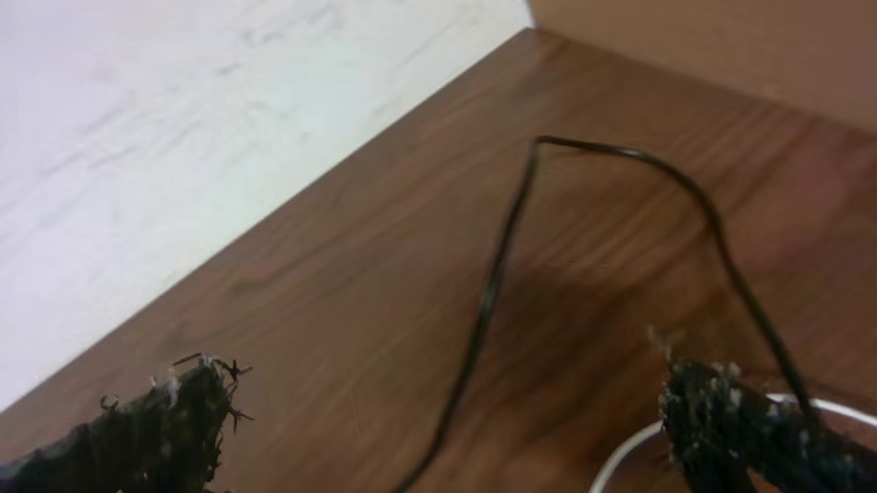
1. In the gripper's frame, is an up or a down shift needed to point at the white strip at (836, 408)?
Move the gripper down.
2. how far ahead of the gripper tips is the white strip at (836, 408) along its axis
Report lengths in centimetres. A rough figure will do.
Close to 6 centimetres.
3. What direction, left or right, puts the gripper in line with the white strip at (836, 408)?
Pretty sure it's right.
